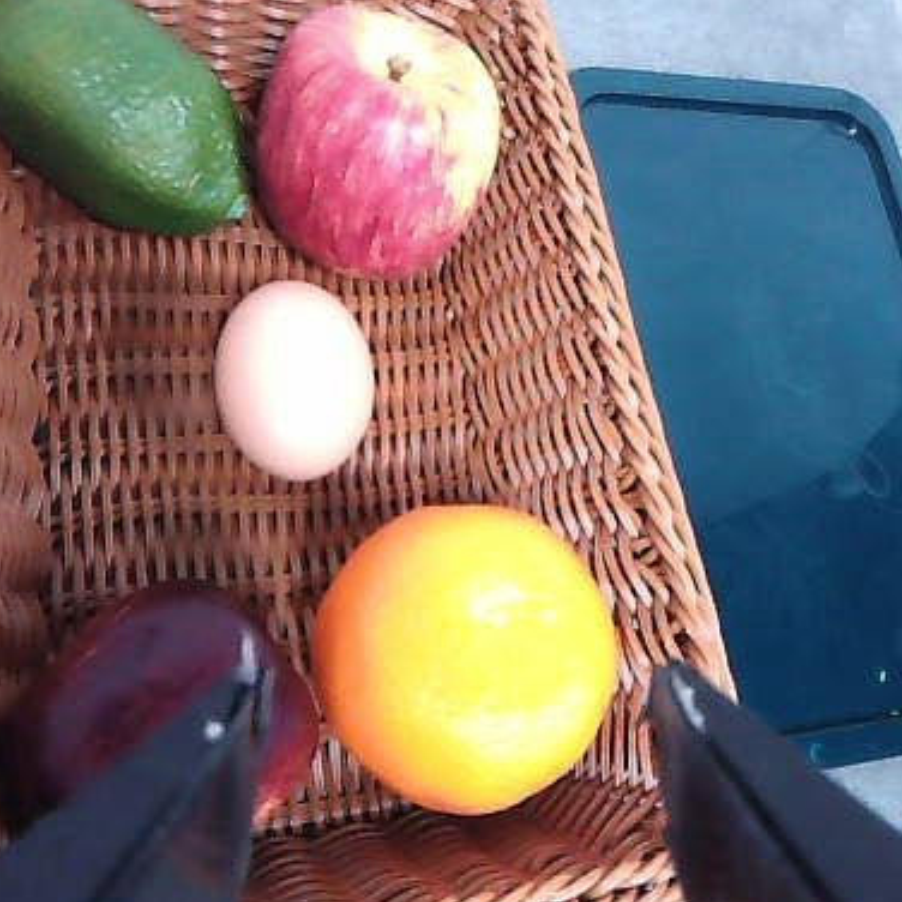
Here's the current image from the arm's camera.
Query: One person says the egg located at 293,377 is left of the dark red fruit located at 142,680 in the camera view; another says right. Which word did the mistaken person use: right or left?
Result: left
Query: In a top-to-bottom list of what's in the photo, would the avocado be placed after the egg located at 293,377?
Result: no
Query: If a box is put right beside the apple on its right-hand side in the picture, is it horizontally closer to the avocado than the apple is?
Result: no
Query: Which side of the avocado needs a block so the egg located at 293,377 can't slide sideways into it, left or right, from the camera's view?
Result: right
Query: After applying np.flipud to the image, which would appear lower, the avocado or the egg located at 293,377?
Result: the avocado
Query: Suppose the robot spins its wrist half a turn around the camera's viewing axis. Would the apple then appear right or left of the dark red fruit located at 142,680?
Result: left
